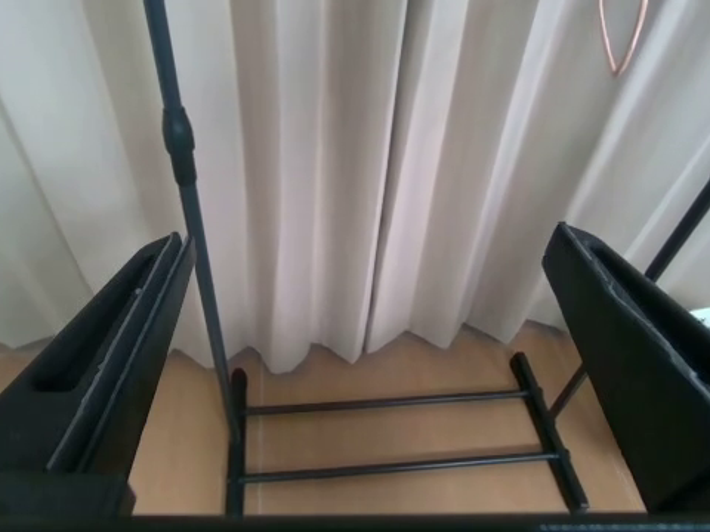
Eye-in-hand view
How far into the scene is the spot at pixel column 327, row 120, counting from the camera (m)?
Roughly 0.845 metres from the viewpoint.
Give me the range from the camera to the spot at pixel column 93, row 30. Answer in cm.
The camera is 68.5 centimetres from the spot at pixel column 93, row 30.
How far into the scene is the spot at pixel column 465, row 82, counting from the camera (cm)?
84.3 centimetres.
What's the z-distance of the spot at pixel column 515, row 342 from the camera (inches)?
Maybe 55.4 inches.
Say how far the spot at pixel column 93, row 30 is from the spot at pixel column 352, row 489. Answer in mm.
Straight line: 1006 millimetres.
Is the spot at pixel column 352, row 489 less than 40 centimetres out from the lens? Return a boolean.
False
